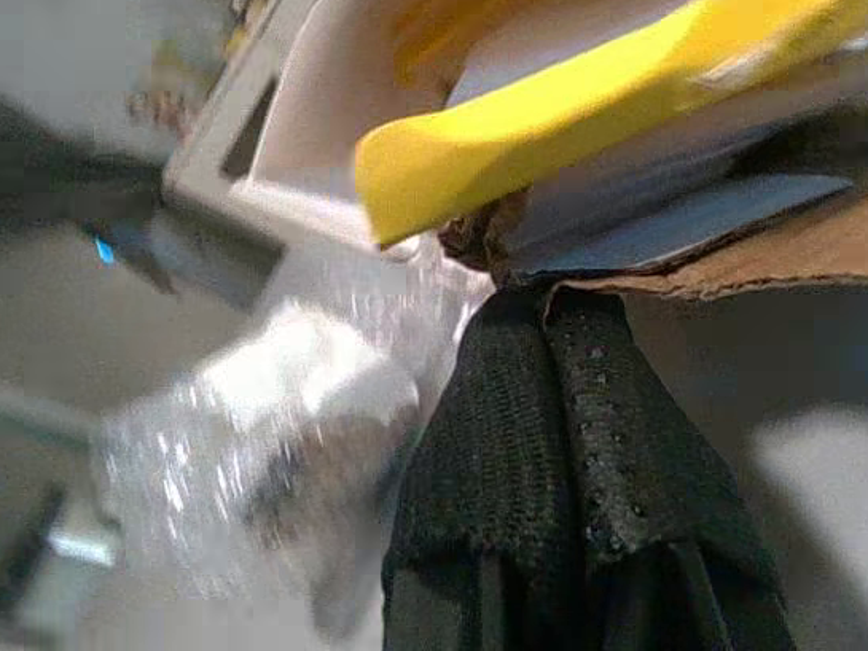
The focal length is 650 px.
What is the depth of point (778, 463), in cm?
9.3
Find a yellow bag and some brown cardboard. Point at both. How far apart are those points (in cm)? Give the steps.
Yellow bag: at (641, 77), depth ≈ 7.6 cm
Brown cardboard: at (803, 229), depth ≈ 9.1 cm
Offset in the image plane ≈ 3.2 cm
Depth offset = 9.1 − 7.6 = 1.5 cm
Total distance = √(offset in the image plane² + depth offset²) = √(3.2² + 1.5²) = 3.5 cm
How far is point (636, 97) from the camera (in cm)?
7.7
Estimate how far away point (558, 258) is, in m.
0.094
